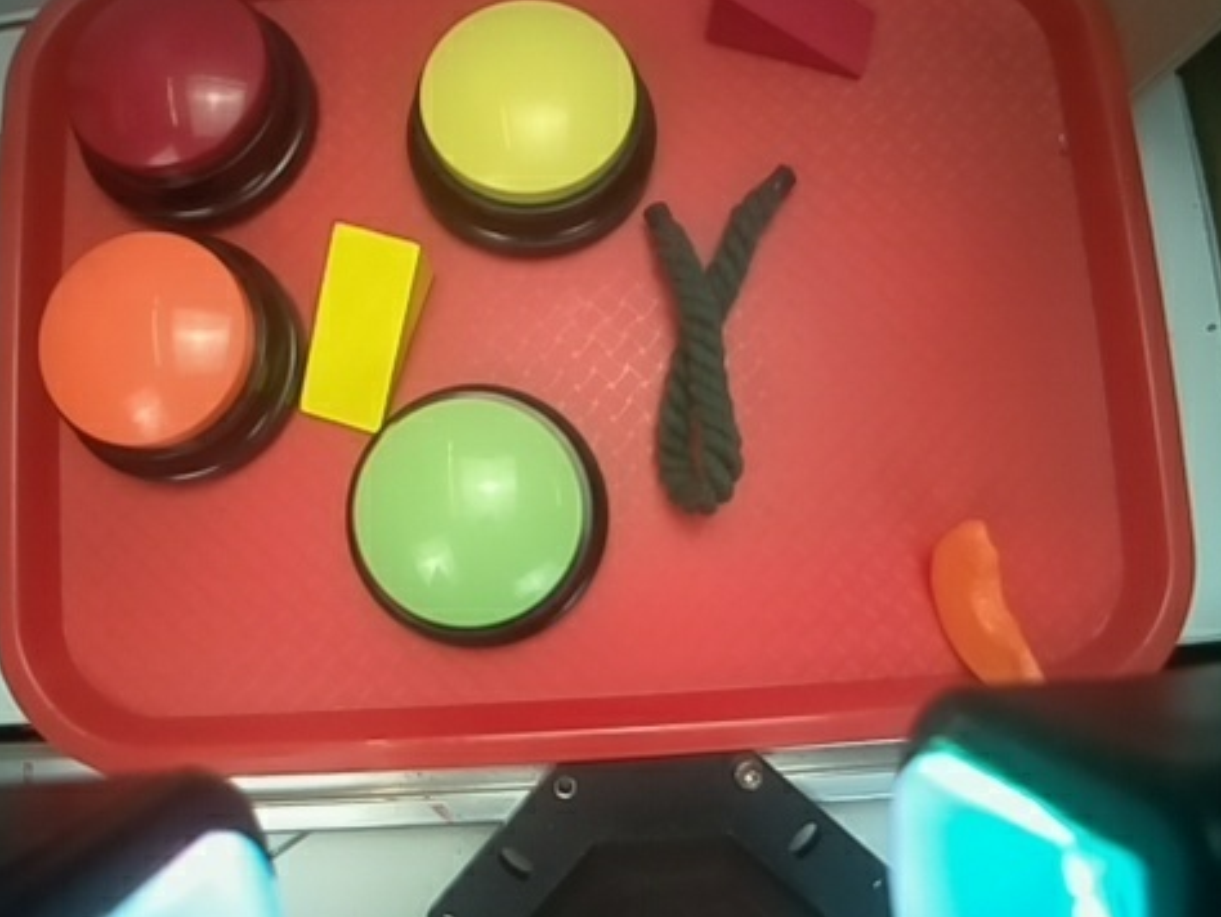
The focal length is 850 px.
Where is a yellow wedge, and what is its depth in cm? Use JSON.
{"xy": [369, 325], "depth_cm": 28.7}
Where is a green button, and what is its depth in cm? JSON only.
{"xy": [472, 513], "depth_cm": 26.5}
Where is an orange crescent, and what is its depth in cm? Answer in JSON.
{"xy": [985, 601], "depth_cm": 28.8}
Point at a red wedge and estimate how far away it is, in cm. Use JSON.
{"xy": [786, 6], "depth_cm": 30.5}
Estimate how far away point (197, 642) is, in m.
0.29
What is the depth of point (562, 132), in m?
0.28
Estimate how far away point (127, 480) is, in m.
0.30
